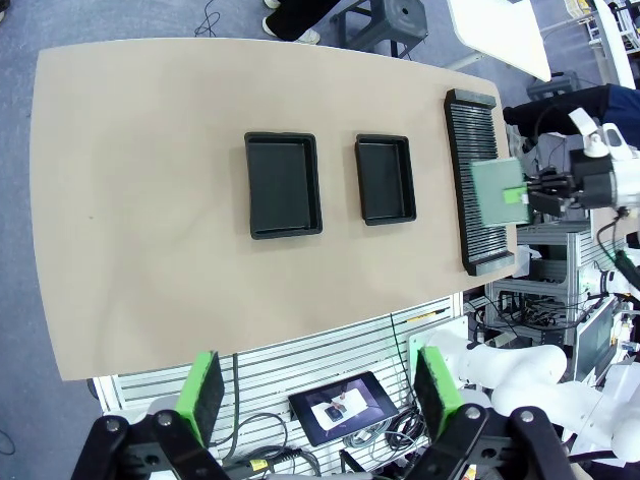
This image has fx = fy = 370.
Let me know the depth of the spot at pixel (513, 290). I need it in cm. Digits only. 195.3
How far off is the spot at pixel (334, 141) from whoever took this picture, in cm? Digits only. 73.1
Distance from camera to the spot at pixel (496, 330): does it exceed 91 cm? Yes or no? Yes
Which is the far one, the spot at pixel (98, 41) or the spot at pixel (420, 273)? spot at pixel (98, 41)
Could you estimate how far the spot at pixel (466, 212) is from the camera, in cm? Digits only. 88.4
